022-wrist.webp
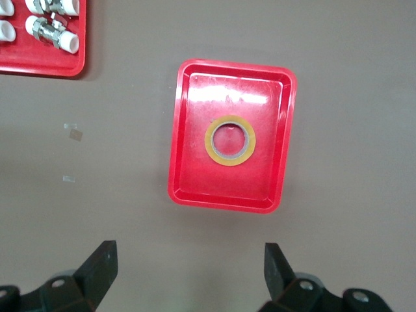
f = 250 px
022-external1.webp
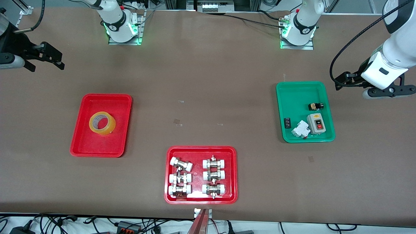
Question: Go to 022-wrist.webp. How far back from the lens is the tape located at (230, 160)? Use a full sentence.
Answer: Looking through the camera, the tape located at (230, 160) is about 0.563 m away.

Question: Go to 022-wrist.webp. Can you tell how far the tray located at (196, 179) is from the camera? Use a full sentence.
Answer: The z-distance from the camera to the tray located at (196, 179) is 0.612 m.

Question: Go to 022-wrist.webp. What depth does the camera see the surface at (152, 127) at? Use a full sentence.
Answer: From the lens, the surface at (152, 127) is about 0.601 m away.

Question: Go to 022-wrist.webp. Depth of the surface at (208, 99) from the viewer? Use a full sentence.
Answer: The depth of the surface at (208, 99) is 0.587 m.

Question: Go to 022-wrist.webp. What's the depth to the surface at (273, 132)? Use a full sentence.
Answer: In camera coordinates, the surface at (273, 132) has a depth of 0.592 m.

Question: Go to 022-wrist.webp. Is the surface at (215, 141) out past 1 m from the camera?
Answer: No

